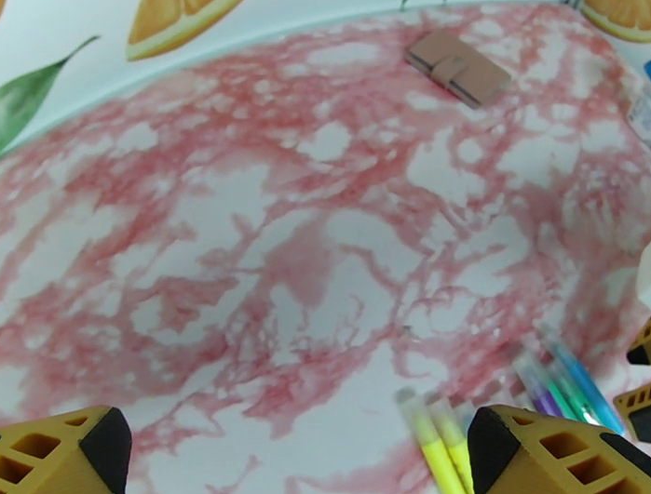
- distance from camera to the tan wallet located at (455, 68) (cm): 37
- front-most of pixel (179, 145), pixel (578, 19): pixel (179, 145)
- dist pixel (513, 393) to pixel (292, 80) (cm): 35
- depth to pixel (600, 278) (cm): 30
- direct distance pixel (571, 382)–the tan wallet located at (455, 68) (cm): 32
